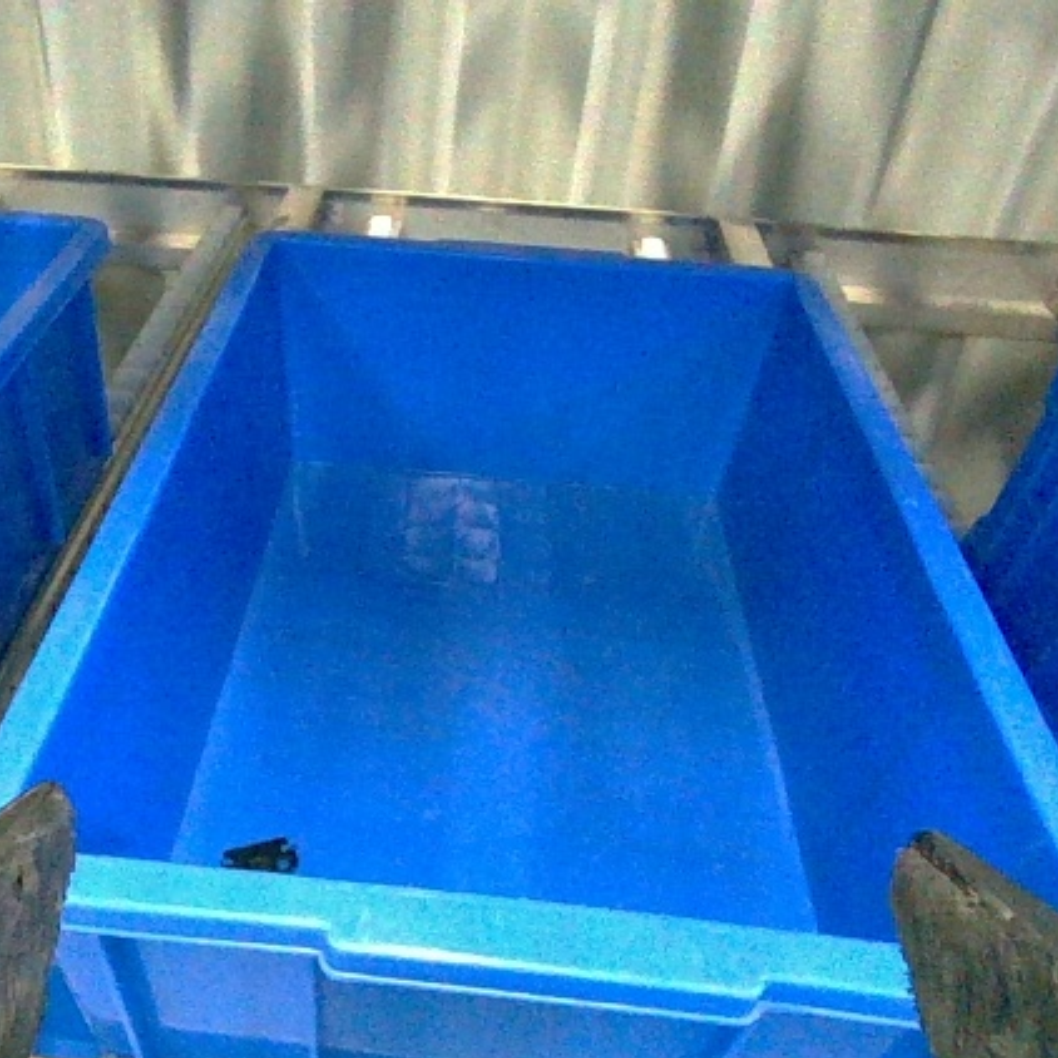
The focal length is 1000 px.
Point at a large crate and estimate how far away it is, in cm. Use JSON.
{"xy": [522, 582], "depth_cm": 66.8}
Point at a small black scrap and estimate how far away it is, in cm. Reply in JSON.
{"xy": [277, 853], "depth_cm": 49.1}
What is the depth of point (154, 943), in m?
0.320
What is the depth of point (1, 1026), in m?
0.088
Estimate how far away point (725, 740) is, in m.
0.566
